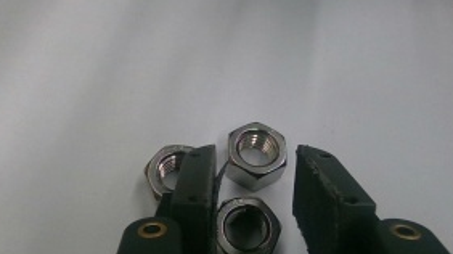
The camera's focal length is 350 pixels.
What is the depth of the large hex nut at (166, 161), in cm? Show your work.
Physical size: about 1.7 cm
Edge pixels: (152, 193), (174, 144)
Size in pixels = sqrt((174 - 152)^2 + (193 - 144)^2) = 54 px
Depth = focal length * physical size / size in pixels = 350 * 1.7 / 54 = 11.0 cm
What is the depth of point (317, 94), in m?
0.155
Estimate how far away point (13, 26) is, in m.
0.159
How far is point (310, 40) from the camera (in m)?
0.171
